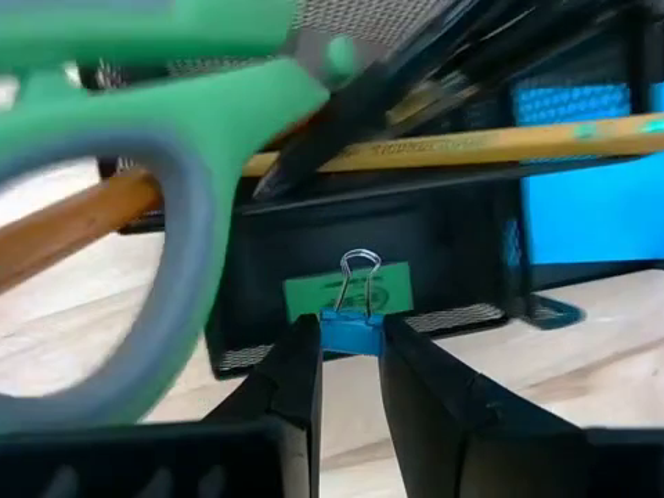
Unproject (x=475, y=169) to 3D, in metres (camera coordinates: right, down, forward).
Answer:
(0.033, -0.018, 0.105)

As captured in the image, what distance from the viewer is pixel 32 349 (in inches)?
6.50

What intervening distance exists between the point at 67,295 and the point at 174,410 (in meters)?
0.06

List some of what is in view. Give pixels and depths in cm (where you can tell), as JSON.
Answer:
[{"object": "orange-yellow pencil", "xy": [487, 139], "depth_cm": 9.9}, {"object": "small blue binder clip", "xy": [352, 328], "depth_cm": 10.2}, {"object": "green tag", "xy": [352, 293], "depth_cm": 17.6}, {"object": "small black mesh desk organizer", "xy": [338, 235]}, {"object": "green-handled scissors", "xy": [46, 208]}]

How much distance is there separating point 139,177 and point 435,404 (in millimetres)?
57

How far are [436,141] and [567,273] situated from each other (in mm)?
123

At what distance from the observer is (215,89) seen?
0.07 metres

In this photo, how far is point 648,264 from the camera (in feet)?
0.65

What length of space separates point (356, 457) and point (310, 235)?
3.82 inches

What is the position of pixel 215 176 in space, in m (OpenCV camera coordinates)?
(-0.017, -0.011, 0.065)

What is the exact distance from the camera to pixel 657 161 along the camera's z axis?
7.04 inches

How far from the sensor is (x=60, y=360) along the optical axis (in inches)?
6.58

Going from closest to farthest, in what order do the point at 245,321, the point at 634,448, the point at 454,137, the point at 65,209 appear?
the point at 634,448
the point at 65,209
the point at 454,137
the point at 245,321

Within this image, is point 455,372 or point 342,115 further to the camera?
point 342,115

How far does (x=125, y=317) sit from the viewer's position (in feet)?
0.56

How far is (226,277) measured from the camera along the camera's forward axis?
6.85 inches

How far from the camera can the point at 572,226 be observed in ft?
0.60

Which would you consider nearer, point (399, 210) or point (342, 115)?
point (342, 115)
